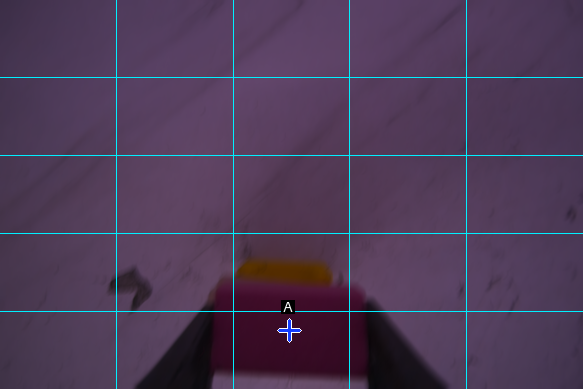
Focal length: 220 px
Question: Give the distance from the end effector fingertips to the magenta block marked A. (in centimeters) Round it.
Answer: 1 centimeter.

